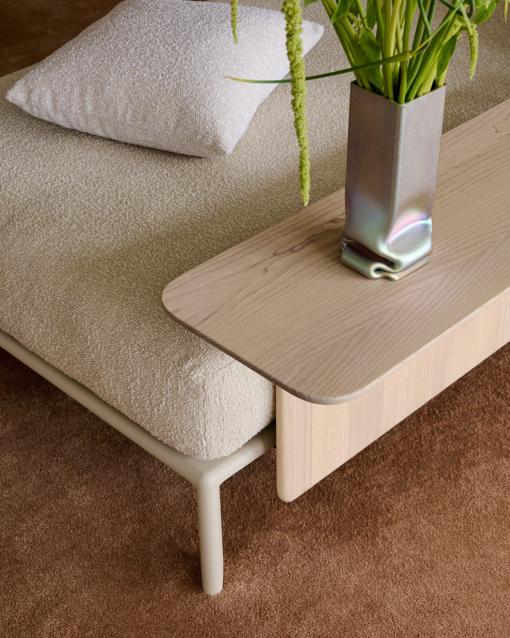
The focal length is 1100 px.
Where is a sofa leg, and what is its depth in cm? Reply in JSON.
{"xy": [210, 538], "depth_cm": 159.4}
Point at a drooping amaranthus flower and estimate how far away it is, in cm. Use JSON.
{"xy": [473, 50], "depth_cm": 127.7}
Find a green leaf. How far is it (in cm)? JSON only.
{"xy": [370, 71], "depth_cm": 129.2}
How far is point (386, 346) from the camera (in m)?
1.337
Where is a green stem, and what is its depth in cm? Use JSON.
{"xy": [330, 74], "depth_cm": 123.3}
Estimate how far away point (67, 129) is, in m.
2.049
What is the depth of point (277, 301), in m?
1.414
